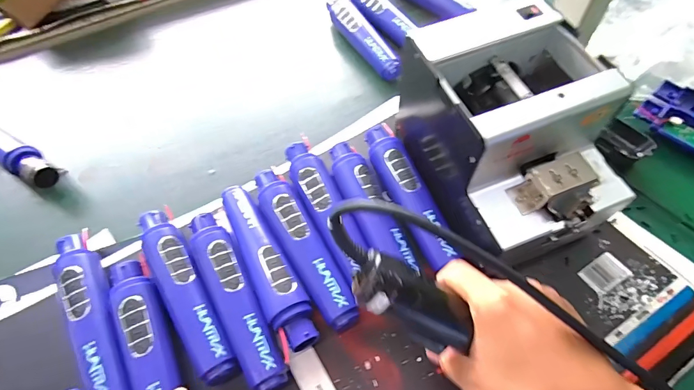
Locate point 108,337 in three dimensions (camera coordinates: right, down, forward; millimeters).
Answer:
(-200, 120, 323)

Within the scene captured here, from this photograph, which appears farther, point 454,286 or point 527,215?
point 527,215

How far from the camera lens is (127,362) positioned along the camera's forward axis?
312mm

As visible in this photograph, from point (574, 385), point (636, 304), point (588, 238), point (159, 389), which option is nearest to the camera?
point (574, 385)

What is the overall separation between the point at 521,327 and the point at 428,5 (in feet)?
1.58

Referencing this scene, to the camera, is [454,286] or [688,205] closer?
[454,286]

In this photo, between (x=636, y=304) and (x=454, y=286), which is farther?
(x=636, y=304)

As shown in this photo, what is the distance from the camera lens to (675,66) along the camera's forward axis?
0.45m

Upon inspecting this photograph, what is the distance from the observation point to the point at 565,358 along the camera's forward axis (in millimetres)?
221

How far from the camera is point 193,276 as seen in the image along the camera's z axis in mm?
349

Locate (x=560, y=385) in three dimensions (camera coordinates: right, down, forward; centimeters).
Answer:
(11.9, 10.6, 21.5)

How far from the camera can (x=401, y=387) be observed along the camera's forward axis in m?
0.32

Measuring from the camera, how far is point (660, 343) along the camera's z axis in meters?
0.32

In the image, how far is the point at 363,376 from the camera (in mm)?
326

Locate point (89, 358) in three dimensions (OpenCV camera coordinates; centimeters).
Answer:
(-20.7, 13.2, 31.0)

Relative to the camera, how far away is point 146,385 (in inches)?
11.76

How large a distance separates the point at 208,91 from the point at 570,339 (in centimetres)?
52.9

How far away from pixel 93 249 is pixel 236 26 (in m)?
0.43

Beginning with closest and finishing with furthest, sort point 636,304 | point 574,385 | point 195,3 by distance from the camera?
point 574,385 < point 636,304 < point 195,3

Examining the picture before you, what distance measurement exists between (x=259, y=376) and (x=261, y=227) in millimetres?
132

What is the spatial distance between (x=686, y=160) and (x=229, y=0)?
0.67 m

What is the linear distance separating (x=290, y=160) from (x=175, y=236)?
0.14 meters

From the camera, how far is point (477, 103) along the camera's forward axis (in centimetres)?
37.0
